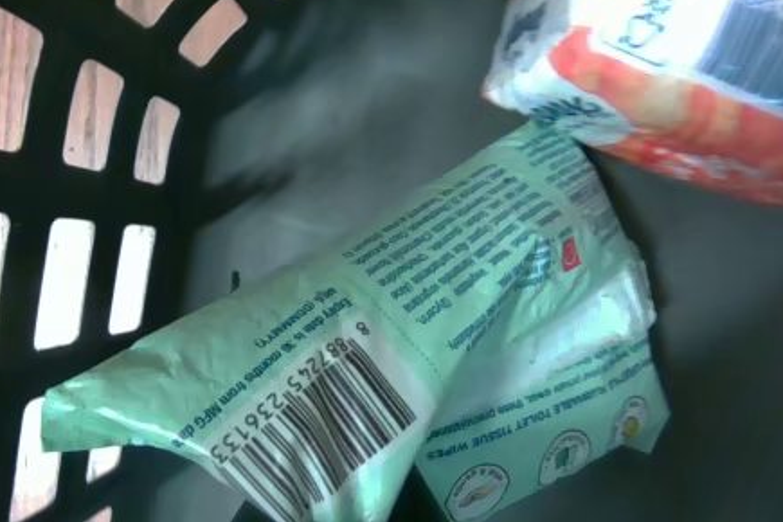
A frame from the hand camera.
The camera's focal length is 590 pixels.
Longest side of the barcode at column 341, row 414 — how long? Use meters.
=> 0.022 m
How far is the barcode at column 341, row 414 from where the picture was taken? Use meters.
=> 0.071 m
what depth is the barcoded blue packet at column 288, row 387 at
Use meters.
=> 0.071 m
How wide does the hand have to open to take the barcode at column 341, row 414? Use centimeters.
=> 1.3 cm
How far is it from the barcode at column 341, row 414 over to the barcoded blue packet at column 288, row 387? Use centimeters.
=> 0.7 cm
